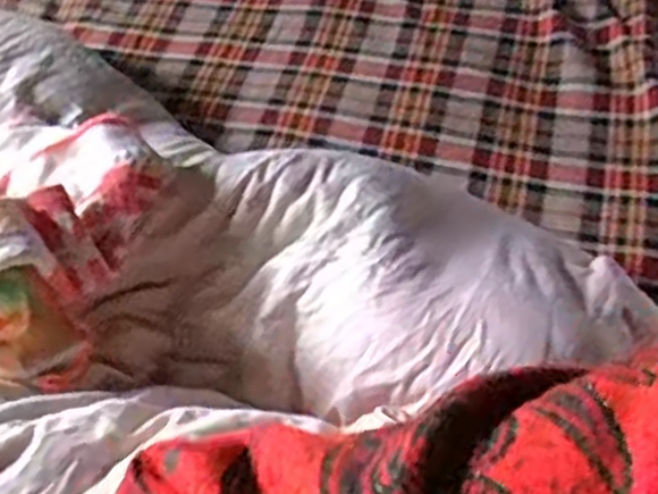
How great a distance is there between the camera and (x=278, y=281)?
0.618 meters

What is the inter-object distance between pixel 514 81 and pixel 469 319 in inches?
15.83

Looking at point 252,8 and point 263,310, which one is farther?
point 252,8

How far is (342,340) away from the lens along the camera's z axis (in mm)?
592

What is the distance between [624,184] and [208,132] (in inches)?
15.56

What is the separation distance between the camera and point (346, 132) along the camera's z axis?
0.847 metres

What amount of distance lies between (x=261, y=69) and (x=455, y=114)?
8.44 inches

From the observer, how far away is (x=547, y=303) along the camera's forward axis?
56.1 centimetres

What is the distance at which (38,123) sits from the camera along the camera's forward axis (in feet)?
2.464

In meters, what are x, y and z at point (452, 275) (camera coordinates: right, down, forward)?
(0.082, 0.019, 0.585)

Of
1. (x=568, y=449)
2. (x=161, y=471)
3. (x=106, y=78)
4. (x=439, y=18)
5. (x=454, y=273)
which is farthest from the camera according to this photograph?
(x=439, y=18)

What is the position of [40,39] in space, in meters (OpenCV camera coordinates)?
(-0.284, -0.204, 0.832)

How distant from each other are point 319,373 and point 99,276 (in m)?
0.169

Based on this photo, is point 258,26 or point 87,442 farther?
point 258,26

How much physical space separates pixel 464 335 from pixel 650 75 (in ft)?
1.431

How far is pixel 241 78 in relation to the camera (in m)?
0.911

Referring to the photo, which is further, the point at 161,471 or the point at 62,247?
the point at 62,247

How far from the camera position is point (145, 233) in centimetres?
65.0

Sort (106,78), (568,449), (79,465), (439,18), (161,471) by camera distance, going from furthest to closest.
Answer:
1. (439,18)
2. (106,78)
3. (79,465)
4. (161,471)
5. (568,449)

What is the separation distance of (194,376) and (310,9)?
48.5 centimetres

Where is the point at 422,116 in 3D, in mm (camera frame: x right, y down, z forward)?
(91, -127, 848)

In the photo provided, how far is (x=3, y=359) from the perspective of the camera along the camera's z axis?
22.25 inches

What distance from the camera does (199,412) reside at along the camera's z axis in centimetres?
51.0
